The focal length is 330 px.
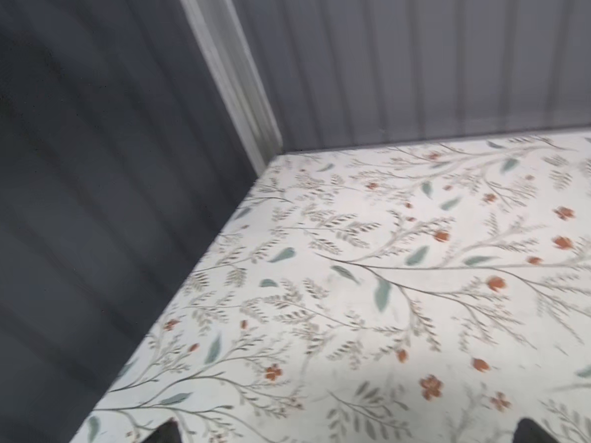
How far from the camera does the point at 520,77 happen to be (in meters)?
0.402

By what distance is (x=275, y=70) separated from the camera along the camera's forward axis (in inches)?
21.29

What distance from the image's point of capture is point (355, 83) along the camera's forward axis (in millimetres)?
499

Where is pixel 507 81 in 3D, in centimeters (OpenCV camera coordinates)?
(27.7, -17.1, 41.1)

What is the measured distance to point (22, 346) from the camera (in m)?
0.320

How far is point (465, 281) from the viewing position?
0.893 feet

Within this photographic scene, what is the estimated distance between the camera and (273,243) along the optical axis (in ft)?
1.324

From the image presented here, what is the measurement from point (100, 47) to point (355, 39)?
295 mm

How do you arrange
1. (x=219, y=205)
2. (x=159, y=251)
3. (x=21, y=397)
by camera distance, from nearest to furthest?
1. (x=21, y=397)
2. (x=159, y=251)
3. (x=219, y=205)

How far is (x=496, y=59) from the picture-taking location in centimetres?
40.4

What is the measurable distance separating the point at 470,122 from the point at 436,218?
204mm

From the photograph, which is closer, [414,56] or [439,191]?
[439,191]

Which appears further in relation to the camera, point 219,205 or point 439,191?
point 219,205

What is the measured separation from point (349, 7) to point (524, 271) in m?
0.371

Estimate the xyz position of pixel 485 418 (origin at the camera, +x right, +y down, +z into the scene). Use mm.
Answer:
(122, 119, 191)

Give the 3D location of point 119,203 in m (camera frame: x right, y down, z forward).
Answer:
(-0.186, -0.016, 0.399)

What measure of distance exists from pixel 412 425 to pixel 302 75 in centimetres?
46.7

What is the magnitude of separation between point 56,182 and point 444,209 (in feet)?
1.248

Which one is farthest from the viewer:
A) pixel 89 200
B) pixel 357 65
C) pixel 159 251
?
pixel 357 65

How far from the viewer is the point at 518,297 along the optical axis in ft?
0.792

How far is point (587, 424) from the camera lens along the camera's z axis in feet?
0.549

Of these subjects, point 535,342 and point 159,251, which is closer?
point 535,342

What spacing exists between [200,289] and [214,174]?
0.637 ft
